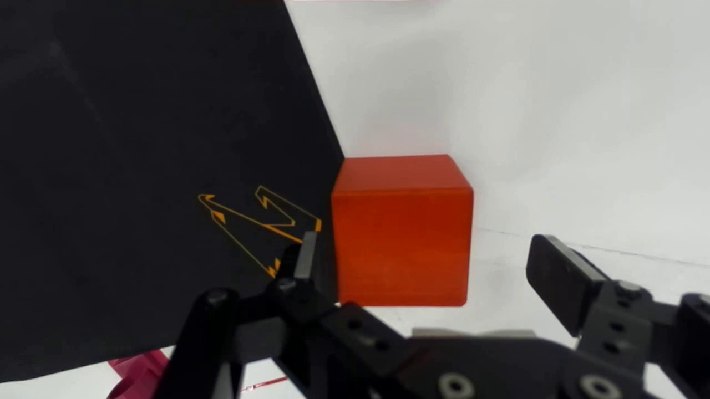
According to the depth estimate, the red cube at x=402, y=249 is 0.153 m from the camera.
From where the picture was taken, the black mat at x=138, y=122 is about 0.204 m away.
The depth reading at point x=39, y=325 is 0.268 m.
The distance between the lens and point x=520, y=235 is 0.208 m.
